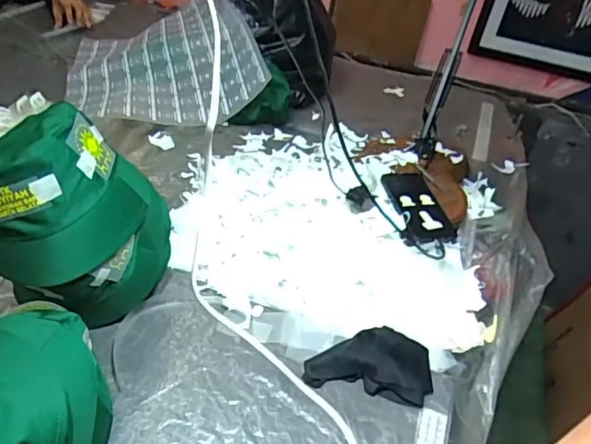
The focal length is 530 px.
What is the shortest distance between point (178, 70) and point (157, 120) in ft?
0.74

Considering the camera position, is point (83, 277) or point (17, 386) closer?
point (17, 386)

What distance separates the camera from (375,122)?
1.22 meters

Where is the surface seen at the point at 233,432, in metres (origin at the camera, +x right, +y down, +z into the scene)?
(-0.070, 0.236, 0.601)

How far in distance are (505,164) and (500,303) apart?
0.44 meters

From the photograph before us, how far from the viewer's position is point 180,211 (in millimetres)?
890

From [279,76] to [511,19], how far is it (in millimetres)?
914

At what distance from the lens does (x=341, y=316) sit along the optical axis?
76.6cm

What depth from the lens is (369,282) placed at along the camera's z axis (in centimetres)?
80.0

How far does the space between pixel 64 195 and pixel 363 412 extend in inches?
16.78

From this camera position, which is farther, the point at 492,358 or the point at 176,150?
the point at 176,150

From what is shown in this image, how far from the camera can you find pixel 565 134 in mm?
1687

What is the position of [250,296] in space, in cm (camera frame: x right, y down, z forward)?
(-6.4, 10.5, 75.5)

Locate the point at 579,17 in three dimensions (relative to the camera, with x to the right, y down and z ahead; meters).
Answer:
(0.835, -0.603, 1.591)

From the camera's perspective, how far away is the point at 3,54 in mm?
1315

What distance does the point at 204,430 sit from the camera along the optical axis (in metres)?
0.60

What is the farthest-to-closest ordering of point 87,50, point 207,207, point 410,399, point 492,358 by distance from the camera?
1. point 87,50
2. point 207,207
3. point 492,358
4. point 410,399

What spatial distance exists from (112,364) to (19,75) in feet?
3.07

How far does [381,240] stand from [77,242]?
18.44 inches

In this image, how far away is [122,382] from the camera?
2.070 feet

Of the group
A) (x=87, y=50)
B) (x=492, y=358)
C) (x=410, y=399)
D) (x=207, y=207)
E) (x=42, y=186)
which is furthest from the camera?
(x=87, y=50)

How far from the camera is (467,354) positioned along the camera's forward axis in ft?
2.47

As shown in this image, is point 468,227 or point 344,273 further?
point 468,227
